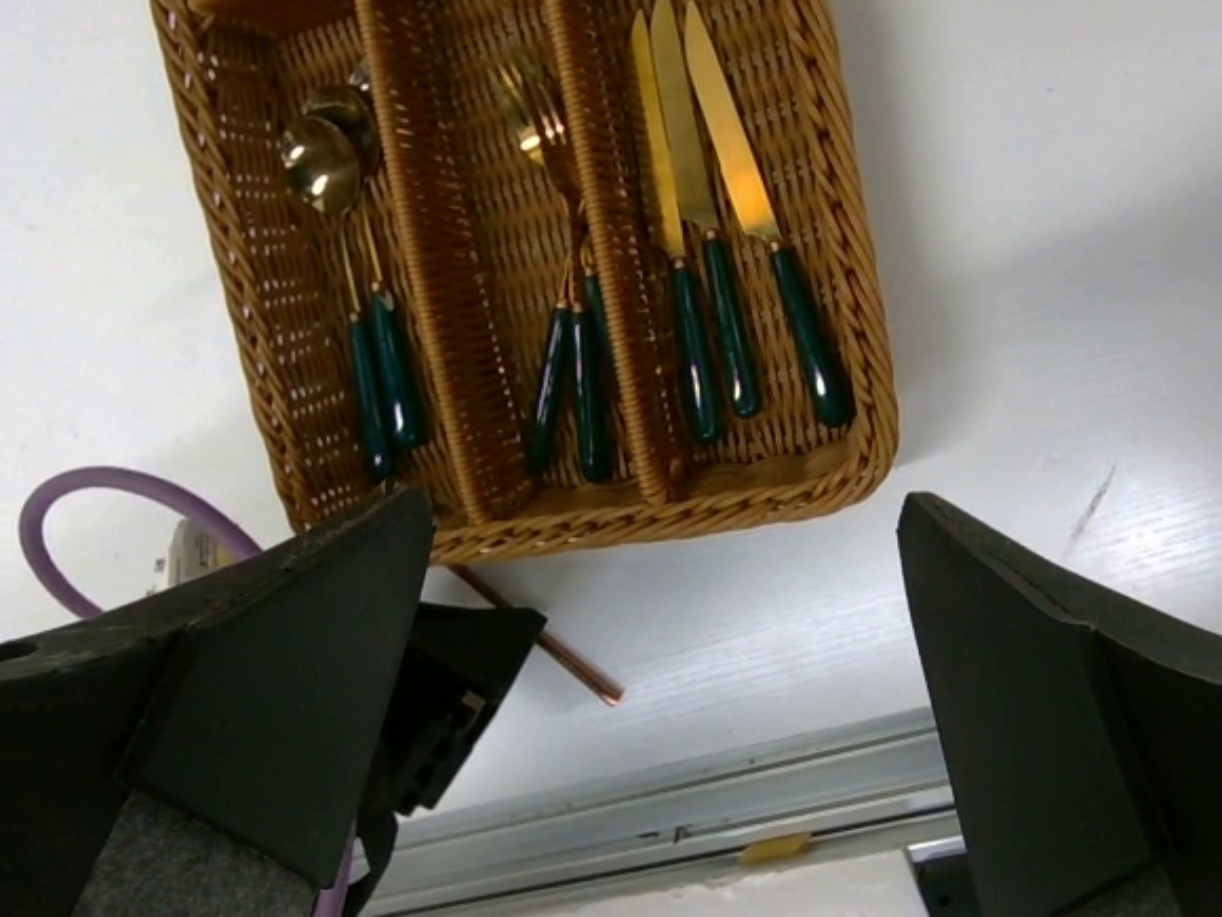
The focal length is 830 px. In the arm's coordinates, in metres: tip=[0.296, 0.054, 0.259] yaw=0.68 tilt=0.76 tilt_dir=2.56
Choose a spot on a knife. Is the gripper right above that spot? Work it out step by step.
Knife: pixel (822, 369)
Where the gripper would land: (824, 373)
Error right in the image ≈ -0.001 m
Error up in the image ≈ 0.002 m
Image right, in the arm's axes = (cos(yaw), sin(yaw)) = (cos(0.68), sin(0.68)) = (0.778, 0.629)
Image up, in the arm's axes = (-sin(yaw), cos(yaw)) = (-0.629, 0.778)
Move = error right × image right + error up × image up = -0.001 × (0.778, 0.629) + 0.002 × (-0.629, 0.778) = (-0.002, 0.001) m
New position = tip + move = (0.296, 0.054) + (-0.002, 0.001) = (0.294, 0.055) m
Length of the move = √((-0.002)² + 0.001²) = 0.002 m
Lined up (within 0.02 m)? 0.002 < 0.02, so yes
